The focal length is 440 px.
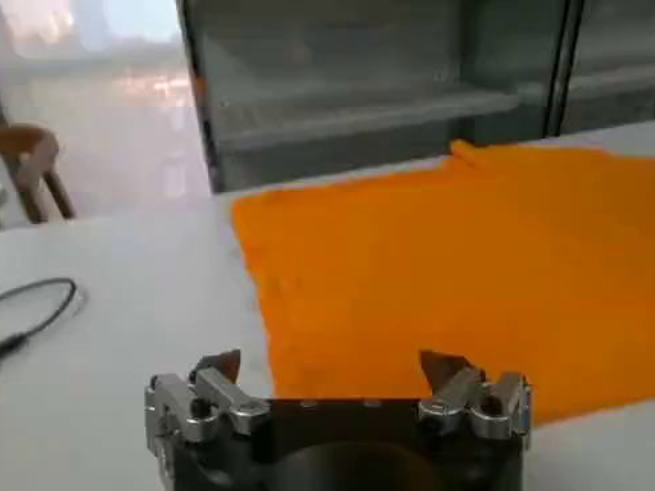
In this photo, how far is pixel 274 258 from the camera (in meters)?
0.448

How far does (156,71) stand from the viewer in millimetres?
1515

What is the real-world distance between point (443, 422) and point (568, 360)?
212 mm

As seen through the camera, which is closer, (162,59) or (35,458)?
(35,458)

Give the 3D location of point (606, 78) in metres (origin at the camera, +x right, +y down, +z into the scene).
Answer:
(0.890, -0.536, 1.452)

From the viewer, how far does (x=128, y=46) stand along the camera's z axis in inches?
57.51

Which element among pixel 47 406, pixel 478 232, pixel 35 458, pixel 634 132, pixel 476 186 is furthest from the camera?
pixel 634 132

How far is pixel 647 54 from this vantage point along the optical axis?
5.830 ft

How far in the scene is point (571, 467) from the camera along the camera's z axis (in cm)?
23.8

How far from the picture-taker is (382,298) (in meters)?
0.378

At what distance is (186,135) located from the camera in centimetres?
163.0

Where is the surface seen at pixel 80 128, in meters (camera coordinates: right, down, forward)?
(-0.891, -0.421, 1.540)

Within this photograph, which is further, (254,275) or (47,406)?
(254,275)

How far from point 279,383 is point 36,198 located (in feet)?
3.529

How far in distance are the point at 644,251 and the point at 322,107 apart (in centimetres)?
104.9

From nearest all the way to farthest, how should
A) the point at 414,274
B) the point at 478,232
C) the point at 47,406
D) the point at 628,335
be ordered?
1. the point at 47,406
2. the point at 628,335
3. the point at 414,274
4. the point at 478,232

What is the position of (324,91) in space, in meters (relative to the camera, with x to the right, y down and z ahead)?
(-0.011, -0.526, 1.512)

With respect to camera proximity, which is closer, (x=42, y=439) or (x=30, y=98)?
(x=42, y=439)

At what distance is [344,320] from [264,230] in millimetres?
191

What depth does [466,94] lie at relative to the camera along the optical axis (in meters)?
1.393

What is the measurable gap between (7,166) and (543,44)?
5.859 ft

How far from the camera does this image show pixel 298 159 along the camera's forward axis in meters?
1.552

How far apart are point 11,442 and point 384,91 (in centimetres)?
141.9
